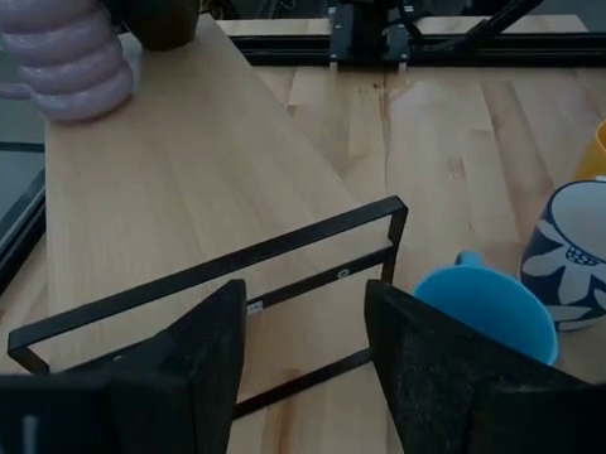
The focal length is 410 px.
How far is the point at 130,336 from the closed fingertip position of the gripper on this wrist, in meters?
0.138

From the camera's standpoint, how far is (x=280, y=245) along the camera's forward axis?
20.3 cm

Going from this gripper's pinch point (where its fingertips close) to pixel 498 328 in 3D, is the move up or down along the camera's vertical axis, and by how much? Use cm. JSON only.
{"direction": "down", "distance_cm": 5.4}

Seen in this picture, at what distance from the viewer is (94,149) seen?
0.313 meters

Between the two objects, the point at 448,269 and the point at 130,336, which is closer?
the point at 130,336

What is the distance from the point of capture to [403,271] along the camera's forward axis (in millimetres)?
404

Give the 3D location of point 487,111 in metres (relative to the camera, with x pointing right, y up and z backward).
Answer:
(0.253, 0.159, -0.579)

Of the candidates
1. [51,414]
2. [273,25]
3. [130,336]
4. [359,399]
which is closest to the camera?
[51,414]

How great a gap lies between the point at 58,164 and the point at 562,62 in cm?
70.5

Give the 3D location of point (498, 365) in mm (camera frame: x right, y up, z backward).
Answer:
(30, -21, -64)

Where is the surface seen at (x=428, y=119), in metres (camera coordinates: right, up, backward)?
(0.171, 0.148, -0.573)

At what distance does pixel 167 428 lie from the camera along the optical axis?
0.047 metres

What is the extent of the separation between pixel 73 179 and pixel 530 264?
1.172 ft

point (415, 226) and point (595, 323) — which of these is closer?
point (595, 323)

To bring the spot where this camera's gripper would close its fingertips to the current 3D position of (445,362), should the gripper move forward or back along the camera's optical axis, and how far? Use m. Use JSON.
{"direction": "back", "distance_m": 0.042}

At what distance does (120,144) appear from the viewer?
315 millimetres

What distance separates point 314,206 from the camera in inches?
10.26

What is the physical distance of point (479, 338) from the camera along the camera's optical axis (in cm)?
7.4

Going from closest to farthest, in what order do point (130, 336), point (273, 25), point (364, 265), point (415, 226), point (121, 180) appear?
point (130, 336) < point (364, 265) < point (121, 180) < point (415, 226) < point (273, 25)

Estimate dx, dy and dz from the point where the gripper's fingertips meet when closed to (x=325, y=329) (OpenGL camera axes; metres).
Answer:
(0.016, -0.071, -0.255)

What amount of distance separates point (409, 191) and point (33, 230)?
1.420 ft

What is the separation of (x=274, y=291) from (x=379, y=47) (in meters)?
0.550

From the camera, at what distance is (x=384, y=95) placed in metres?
0.616

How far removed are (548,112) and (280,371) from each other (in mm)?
503

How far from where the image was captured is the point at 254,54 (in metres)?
0.689

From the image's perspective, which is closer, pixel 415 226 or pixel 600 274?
pixel 600 274

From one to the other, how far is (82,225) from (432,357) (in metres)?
0.245
